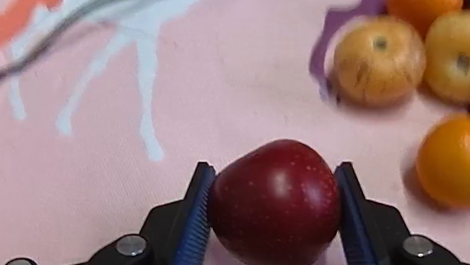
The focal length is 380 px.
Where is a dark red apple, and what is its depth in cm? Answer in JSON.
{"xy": [277, 213], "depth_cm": 9.3}
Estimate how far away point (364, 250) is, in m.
0.077
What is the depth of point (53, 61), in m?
0.196
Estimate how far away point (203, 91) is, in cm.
18.4
